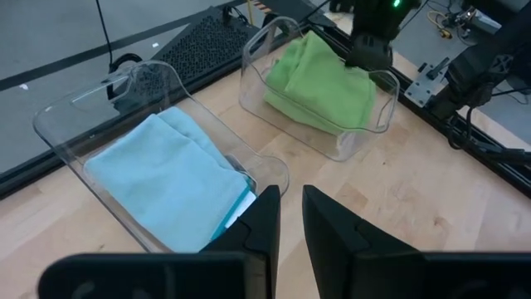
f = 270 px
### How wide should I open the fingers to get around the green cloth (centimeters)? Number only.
13

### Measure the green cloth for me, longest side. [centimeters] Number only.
19

